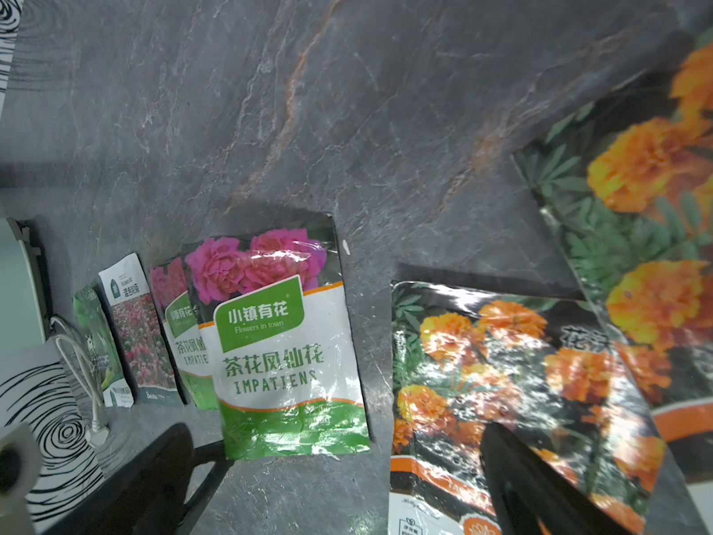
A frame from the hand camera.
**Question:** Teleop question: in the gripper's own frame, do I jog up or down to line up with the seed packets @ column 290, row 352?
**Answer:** down

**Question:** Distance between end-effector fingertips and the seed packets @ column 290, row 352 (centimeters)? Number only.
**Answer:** 9.8

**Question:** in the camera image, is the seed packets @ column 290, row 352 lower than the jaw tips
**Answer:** no

